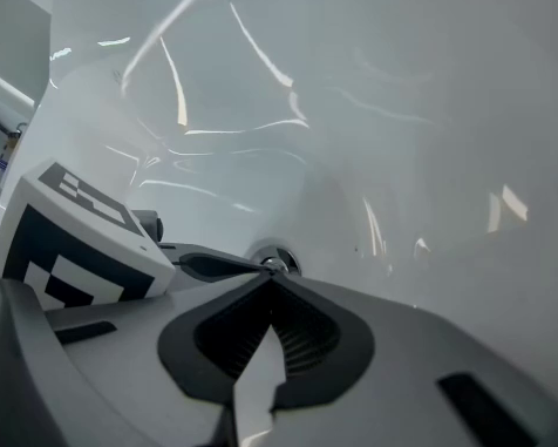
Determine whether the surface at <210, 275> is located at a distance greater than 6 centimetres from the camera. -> Yes.
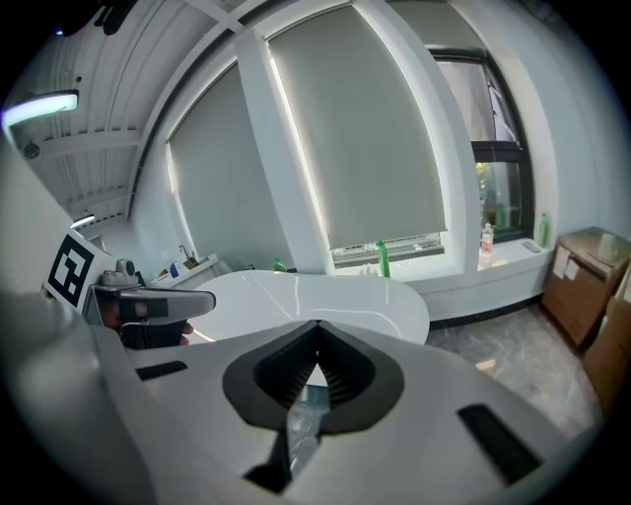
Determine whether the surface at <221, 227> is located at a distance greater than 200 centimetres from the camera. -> No.
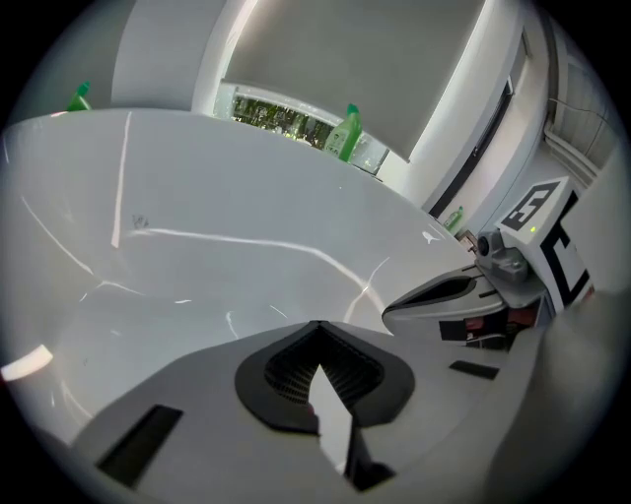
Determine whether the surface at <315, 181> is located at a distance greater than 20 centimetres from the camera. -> Yes.
